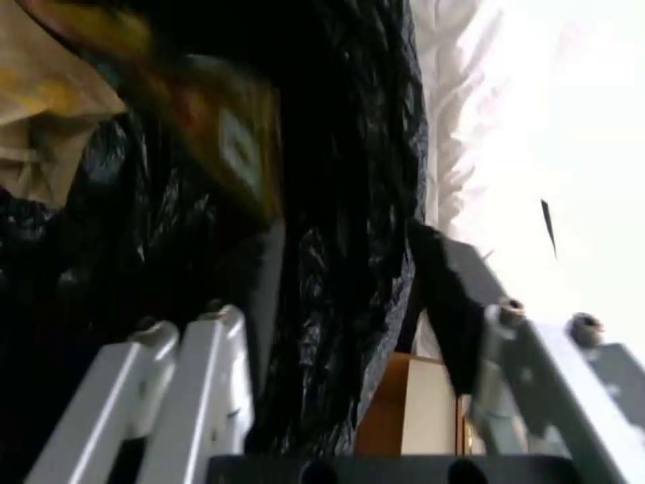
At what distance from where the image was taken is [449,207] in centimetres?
73.4

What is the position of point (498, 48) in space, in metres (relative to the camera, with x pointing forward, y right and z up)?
(0.523, 0.286, 0.236)

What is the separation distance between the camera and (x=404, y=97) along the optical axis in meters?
0.173

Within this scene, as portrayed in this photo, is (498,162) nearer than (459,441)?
Yes

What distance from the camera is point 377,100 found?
17.6 centimetres

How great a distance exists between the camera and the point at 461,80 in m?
0.557

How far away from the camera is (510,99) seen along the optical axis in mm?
575

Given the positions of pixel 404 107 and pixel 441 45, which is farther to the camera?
pixel 441 45

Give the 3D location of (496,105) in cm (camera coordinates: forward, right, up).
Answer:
(58.0, 31.3, 18.5)

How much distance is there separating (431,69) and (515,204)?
1.107 feet

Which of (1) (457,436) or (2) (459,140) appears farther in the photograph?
(1) (457,436)

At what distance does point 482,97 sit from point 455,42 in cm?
9.7

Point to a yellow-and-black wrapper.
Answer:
(221, 134)

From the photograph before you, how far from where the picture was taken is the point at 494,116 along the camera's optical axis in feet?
1.944

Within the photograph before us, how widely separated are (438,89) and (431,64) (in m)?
0.038

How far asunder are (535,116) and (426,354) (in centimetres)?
63.1

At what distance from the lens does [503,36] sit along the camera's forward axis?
0.512m

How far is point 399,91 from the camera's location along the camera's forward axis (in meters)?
0.173
